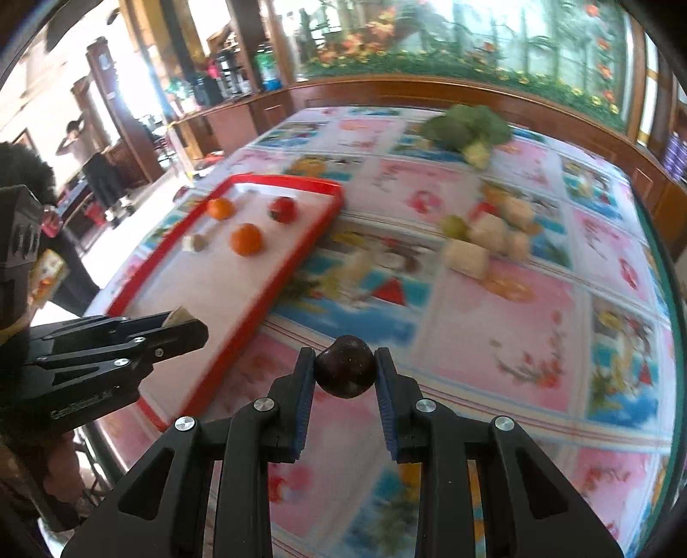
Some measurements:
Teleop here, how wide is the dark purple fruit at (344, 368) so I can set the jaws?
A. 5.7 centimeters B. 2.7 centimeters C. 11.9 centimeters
B.

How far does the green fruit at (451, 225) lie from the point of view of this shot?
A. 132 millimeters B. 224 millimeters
B.

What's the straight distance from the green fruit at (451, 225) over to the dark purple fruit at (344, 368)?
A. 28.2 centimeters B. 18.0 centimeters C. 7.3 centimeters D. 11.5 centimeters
B.

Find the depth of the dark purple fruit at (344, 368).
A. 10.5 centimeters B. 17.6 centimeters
A.

